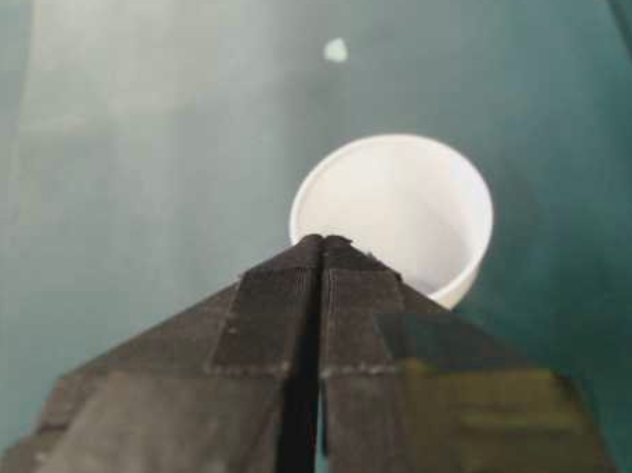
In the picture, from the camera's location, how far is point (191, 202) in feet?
1.482

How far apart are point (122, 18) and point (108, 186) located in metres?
0.137

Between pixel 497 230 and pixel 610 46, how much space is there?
13.2cm

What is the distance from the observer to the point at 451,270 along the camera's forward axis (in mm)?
381

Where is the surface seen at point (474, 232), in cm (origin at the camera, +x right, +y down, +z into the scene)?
(6.3, -0.2, 34.4)

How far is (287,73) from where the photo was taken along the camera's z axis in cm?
49.1

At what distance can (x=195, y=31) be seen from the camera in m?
0.529

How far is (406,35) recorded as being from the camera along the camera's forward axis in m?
0.488

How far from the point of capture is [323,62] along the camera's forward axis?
49.0 centimetres

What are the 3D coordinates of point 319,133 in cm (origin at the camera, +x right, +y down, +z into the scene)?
(0.2, -5.5, 46.0)

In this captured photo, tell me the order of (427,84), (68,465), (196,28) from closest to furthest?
(68,465) → (427,84) → (196,28)

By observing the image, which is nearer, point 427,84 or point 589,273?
point 589,273

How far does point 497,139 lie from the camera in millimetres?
432

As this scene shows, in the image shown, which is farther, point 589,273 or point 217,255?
point 217,255

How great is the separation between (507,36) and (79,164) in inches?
9.66

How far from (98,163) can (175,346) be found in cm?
42.3

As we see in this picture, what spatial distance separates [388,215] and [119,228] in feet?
0.495

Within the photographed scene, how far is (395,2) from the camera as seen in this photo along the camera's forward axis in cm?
50.6

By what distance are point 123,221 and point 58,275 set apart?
0.042 m

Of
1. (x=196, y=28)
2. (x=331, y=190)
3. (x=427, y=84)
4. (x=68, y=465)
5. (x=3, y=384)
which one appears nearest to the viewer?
(x=68, y=465)

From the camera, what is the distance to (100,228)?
455mm

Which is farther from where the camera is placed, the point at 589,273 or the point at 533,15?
the point at 533,15

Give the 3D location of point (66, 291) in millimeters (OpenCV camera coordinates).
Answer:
(-124, 28, 436)
